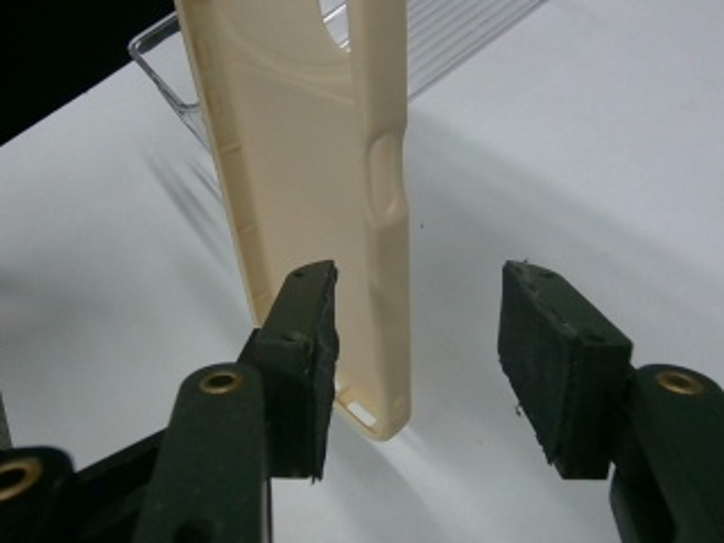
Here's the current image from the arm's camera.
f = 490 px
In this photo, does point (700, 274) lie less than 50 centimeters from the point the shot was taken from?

Yes

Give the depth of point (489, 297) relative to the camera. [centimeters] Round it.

21 centimeters

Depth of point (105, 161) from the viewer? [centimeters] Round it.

35 centimeters

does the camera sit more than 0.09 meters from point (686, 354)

Yes

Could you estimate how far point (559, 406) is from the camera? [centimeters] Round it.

7 centimeters

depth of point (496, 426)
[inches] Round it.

7 inches

